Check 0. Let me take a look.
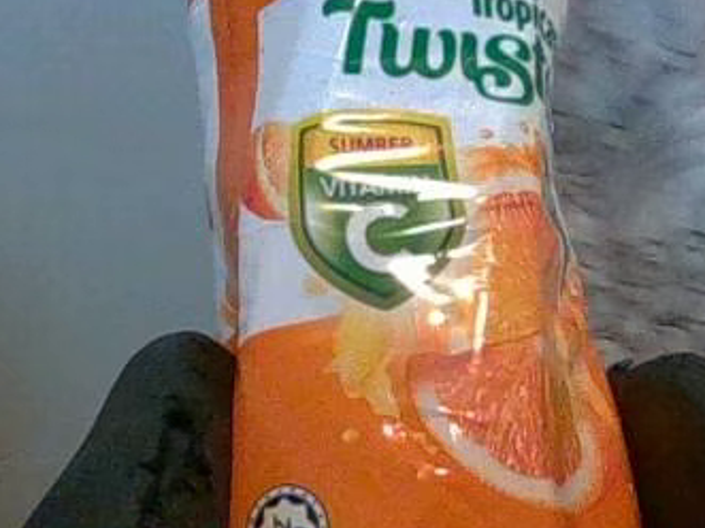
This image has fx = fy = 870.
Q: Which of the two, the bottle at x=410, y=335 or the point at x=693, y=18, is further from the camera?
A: The point at x=693, y=18.
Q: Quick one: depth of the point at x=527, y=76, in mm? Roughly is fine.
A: 94 mm.
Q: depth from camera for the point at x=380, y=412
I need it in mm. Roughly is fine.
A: 78 mm.
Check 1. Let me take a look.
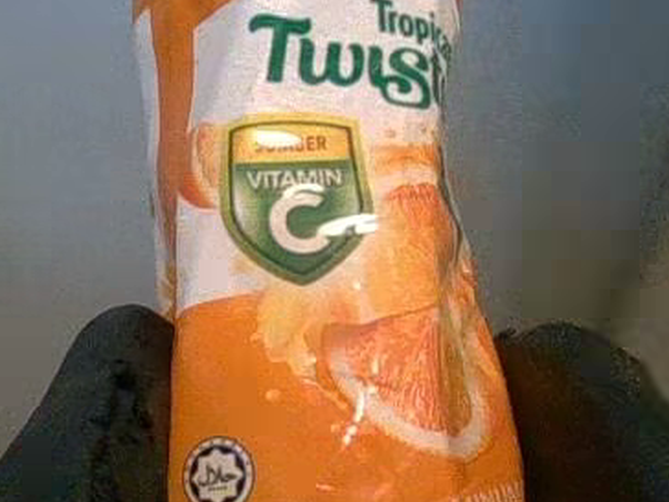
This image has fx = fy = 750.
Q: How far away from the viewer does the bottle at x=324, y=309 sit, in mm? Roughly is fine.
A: 81 mm.
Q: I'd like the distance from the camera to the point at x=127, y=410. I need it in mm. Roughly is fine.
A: 73 mm.
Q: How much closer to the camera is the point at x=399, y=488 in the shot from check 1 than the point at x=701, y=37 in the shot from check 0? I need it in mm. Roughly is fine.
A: 279 mm.
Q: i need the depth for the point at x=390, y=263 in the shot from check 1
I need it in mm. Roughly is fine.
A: 84 mm.
